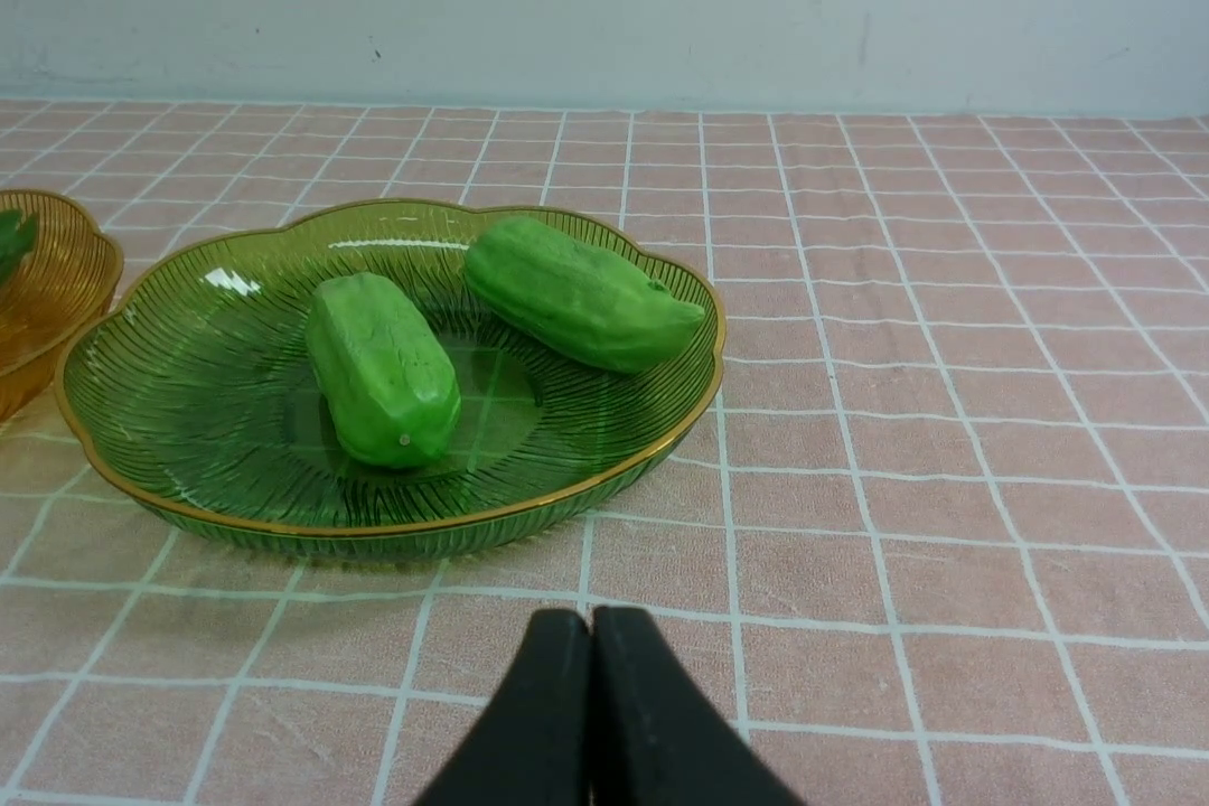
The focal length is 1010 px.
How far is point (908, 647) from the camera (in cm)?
31.4
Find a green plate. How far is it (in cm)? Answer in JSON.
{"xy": [189, 399], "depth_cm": 40.8}
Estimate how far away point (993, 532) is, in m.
0.36
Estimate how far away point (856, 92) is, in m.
0.71
